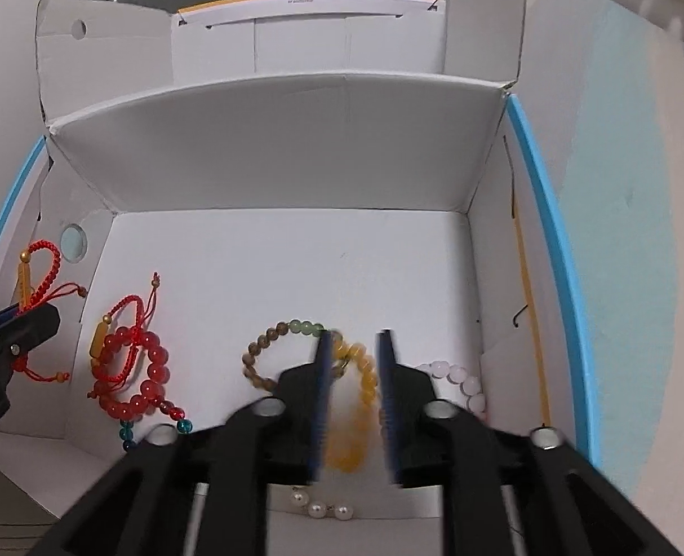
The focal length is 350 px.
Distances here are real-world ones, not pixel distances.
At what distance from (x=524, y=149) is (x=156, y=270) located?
272mm

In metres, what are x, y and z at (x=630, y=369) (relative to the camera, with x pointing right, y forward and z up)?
(0.219, 0.192, -0.075)

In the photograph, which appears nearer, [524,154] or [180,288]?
[524,154]

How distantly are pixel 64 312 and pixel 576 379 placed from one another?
0.338 metres

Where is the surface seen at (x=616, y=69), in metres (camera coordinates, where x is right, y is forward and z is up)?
(0.497, 0.394, 0.373)

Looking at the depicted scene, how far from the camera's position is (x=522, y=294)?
0.498 ft

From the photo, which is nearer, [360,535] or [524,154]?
[524,154]

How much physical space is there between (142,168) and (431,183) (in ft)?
0.726

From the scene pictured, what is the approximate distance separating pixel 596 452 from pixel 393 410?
78mm

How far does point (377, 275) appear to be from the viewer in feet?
0.795

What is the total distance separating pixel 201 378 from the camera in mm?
219

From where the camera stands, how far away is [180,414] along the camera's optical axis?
0.206 m

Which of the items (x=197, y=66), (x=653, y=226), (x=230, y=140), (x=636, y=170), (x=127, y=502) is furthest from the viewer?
(x=197, y=66)

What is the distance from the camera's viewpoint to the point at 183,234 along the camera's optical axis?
0.269 m

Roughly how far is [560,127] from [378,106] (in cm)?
27.5

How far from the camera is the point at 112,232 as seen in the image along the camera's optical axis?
278mm

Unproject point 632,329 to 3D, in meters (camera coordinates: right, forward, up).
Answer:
(0.232, 0.205, -0.046)

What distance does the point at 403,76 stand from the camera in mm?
160

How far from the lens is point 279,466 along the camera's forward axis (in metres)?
0.066

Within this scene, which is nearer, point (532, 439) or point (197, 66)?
point (532, 439)

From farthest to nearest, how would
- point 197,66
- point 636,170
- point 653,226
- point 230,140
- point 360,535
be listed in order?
point 197,66 → point 636,170 → point 653,226 → point 230,140 → point 360,535

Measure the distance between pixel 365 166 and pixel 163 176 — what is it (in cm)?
15.8

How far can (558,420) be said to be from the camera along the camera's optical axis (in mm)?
107
